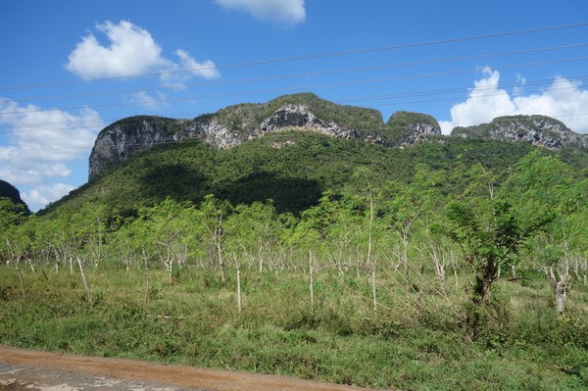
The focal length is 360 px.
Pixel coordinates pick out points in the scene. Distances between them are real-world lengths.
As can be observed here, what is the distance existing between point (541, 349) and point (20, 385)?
468 inches

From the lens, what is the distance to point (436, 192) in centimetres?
1349

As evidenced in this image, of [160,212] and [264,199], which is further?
[264,199]

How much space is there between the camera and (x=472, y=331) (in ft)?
33.3

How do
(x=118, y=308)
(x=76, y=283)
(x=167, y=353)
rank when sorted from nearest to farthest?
(x=167, y=353) → (x=118, y=308) → (x=76, y=283)

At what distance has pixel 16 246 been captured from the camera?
30984 millimetres

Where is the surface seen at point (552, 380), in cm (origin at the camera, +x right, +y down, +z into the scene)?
(536, 385, 757)

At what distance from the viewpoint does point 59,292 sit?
1939 cm

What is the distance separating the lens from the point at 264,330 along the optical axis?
11.4 metres

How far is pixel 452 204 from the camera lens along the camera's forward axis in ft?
32.5

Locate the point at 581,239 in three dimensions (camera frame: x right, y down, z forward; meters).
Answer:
(11.84, 1.81, 15.00)

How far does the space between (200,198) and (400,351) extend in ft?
242

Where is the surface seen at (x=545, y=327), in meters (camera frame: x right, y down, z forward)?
(7.12, 3.75, 10.33)

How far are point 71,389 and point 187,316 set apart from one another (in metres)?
7.19

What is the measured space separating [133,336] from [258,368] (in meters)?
4.85

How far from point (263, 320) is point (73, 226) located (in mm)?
16498

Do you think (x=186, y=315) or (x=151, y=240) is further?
(x=151, y=240)

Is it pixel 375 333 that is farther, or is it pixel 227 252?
pixel 227 252

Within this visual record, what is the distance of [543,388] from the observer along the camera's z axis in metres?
7.04

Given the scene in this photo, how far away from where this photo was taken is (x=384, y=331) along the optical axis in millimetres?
11281

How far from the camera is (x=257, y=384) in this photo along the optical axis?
733cm

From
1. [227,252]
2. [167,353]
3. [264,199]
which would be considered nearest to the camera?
[167,353]

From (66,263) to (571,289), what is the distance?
57.8 meters
